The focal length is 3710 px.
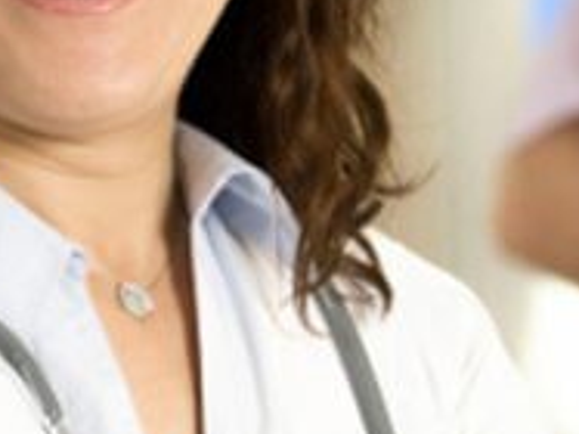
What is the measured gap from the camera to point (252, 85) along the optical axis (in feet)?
5.69

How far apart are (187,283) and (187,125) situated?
0.27 ft

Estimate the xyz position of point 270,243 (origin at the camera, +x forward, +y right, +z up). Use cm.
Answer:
(171, -1, -1)

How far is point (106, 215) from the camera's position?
5.47 ft

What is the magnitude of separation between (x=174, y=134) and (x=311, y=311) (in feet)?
0.34

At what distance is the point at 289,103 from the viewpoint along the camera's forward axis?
5.62 feet

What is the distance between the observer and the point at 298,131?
171 centimetres

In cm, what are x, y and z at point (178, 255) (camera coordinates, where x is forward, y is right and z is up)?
(170, -5, -2)

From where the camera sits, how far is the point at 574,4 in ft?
11.6

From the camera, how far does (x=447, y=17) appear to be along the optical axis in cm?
359

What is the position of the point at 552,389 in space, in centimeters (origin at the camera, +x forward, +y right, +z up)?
(365, 26, -17)

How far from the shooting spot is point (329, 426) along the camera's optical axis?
166cm

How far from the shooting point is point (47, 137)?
5.36ft

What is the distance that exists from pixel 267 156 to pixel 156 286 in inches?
3.3

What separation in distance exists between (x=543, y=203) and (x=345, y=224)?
1.89m

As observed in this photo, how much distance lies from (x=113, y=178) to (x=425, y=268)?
8.1 inches

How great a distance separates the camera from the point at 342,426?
1.66 metres

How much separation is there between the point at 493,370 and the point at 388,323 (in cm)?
7
